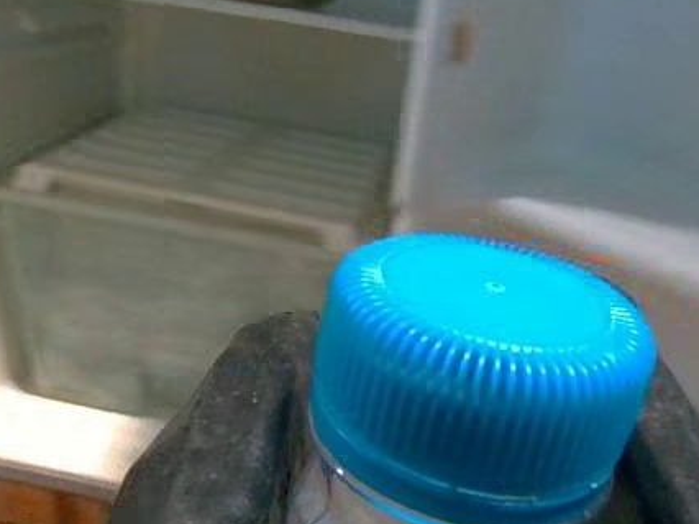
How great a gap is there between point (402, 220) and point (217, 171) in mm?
369

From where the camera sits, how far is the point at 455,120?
0.829ft

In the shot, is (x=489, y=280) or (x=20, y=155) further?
(x=20, y=155)

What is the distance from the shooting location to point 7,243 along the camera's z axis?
23.47 inches

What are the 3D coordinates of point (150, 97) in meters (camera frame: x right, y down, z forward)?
(-0.242, -0.198, 0.808)

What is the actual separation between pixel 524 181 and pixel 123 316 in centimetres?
46.6

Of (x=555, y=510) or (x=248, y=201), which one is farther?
(x=248, y=201)

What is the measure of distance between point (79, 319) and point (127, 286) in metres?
0.07

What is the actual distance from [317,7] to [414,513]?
0.50 metres

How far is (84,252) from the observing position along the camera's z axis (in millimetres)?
587

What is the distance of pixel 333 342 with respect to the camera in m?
0.07

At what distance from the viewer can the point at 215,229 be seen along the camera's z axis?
55.0 centimetres

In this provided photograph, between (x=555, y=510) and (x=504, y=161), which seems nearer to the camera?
(x=555, y=510)

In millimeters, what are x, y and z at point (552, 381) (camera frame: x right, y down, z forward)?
(17, 10, 56)

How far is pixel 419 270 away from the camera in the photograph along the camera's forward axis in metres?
0.07

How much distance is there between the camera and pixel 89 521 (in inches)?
25.41

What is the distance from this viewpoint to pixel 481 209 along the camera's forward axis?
0.26 meters

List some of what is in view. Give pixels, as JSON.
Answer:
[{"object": "clear bottle", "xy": [481, 396]}]
